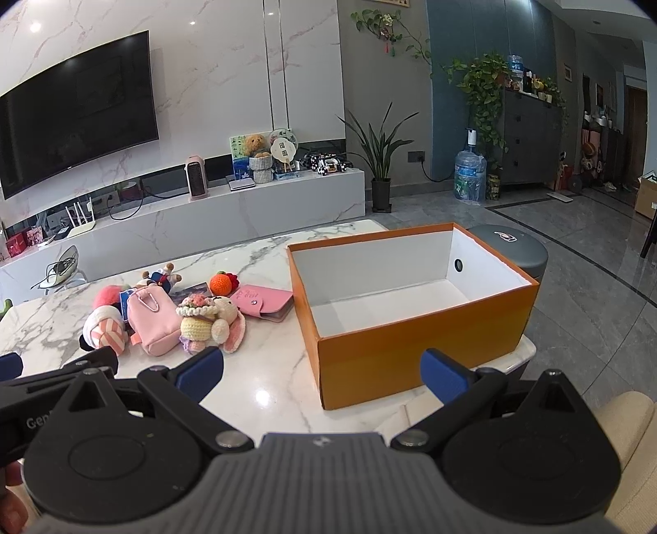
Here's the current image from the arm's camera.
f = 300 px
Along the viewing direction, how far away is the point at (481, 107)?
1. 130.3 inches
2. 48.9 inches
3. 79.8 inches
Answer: 3
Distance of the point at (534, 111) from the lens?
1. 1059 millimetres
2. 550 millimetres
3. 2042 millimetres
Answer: 3
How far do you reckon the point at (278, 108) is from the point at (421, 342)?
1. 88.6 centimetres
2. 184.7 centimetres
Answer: 2
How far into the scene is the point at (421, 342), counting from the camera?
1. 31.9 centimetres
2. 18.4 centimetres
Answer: 1
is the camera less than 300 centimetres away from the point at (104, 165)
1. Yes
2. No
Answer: 1
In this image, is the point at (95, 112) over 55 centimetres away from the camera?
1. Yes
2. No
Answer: 1
